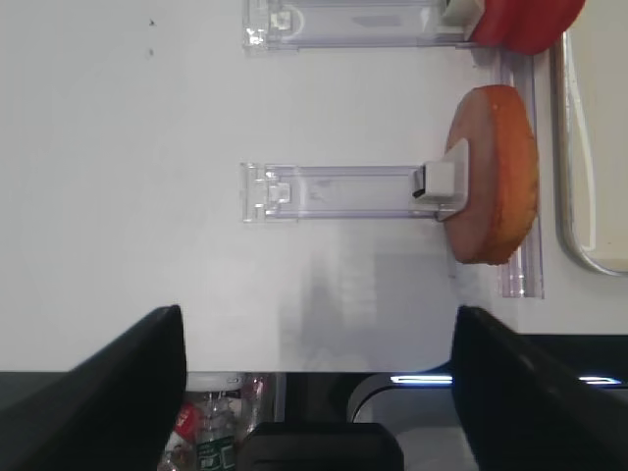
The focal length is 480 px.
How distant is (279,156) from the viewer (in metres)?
0.32

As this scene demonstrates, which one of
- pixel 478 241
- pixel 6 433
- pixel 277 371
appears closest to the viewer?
pixel 6 433

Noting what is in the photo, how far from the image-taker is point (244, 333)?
30.5cm

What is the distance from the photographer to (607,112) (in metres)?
0.32

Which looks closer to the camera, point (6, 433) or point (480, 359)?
point (6, 433)

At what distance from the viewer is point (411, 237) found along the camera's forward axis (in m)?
0.31

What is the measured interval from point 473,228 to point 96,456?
20.6 cm

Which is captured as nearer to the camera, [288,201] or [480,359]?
[480,359]

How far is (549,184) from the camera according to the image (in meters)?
0.31

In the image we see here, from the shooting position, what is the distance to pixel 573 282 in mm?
307

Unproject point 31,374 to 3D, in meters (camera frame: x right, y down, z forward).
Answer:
(-0.180, 0.102, 0.308)

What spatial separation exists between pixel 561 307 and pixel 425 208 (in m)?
0.10

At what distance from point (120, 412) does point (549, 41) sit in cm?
28.0

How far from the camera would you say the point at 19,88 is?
324mm

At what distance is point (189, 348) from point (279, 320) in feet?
0.19

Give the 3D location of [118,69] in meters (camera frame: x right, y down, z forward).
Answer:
(-0.131, -0.096, 0.323)

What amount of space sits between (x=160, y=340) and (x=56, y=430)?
3.5cm

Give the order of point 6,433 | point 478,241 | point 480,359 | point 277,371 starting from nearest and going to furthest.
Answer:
1. point 6,433
2. point 480,359
3. point 478,241
4. point 277,371

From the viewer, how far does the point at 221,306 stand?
30.7 cm

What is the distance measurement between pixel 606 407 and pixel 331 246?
9.41 inches

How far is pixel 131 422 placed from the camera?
0.291 feet

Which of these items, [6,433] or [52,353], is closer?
[6,433]

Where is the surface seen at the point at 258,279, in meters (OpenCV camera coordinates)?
(-0.036, 0.042, 0.308)
